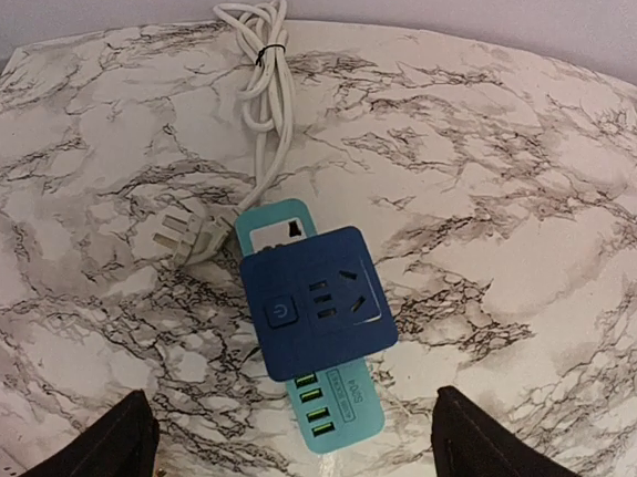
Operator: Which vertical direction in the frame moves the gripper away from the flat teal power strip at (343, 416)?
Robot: Up
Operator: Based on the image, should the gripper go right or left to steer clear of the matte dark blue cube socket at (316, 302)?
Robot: Left
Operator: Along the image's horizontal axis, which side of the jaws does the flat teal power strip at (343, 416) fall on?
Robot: Right
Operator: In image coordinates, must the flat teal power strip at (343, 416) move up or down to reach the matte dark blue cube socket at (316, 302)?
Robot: Up
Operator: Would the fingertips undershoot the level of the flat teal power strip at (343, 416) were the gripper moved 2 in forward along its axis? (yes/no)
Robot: Yes
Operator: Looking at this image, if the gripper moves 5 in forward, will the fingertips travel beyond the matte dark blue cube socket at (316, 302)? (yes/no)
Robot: Yes
